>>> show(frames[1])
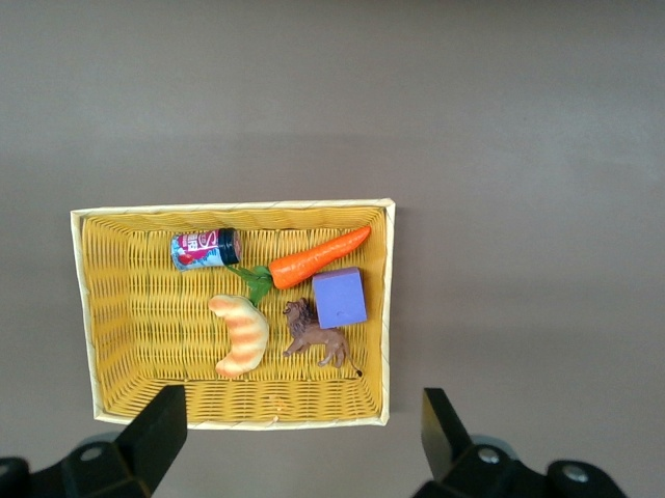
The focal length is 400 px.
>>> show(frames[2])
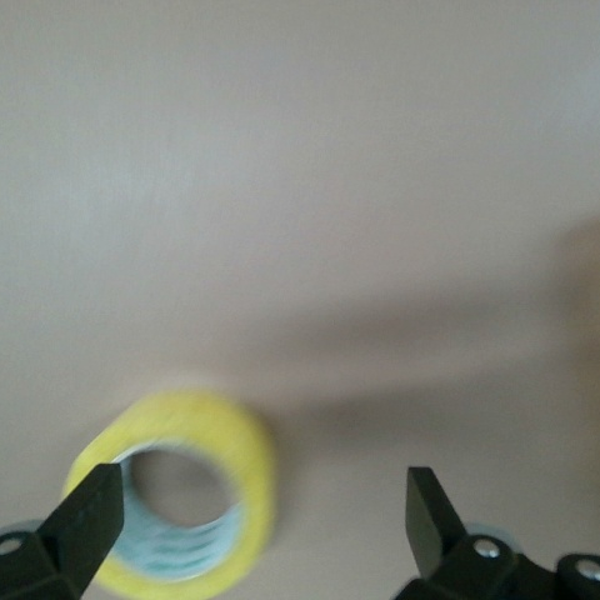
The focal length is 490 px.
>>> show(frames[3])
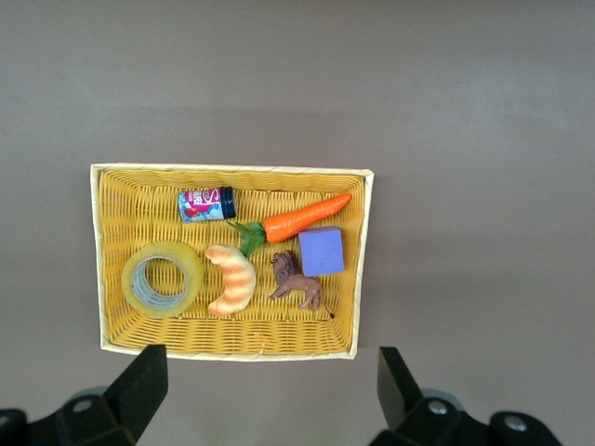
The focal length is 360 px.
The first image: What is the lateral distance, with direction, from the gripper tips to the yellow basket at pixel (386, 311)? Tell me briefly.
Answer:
About 0.074 meters right.
